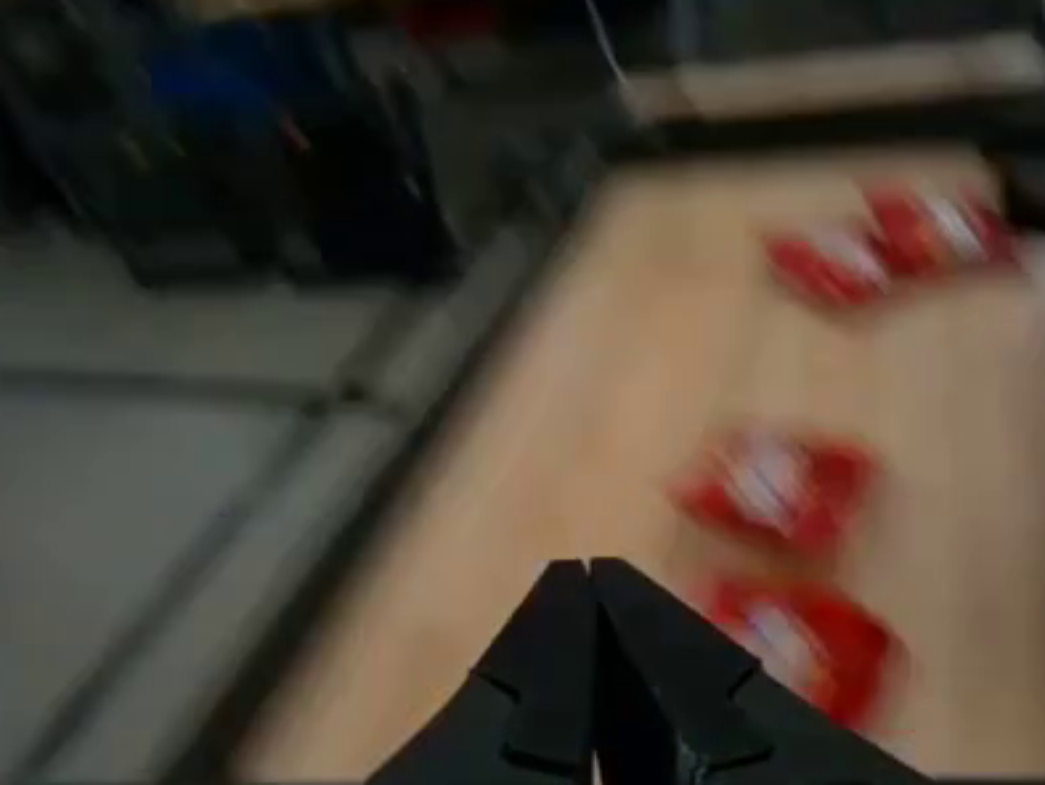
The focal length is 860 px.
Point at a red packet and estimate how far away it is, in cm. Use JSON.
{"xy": [823, 645], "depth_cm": 26.9}
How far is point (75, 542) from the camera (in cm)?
187.5
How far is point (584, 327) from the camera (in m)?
0.47
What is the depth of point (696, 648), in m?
0.08
